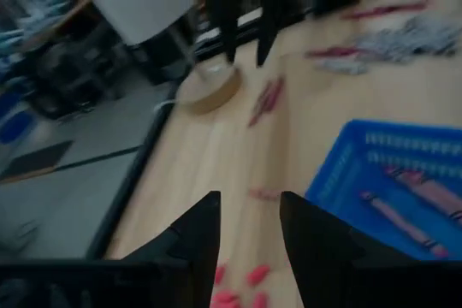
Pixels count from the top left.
State whether the blue tray at (458,155) appears left or right of the gripper.
Answer:
Looks like right.
How far forward of the tool tip is the blue tray at (458,155), along the tool axis, in cm?
Answer:
Estimated 11.9 centimetres.
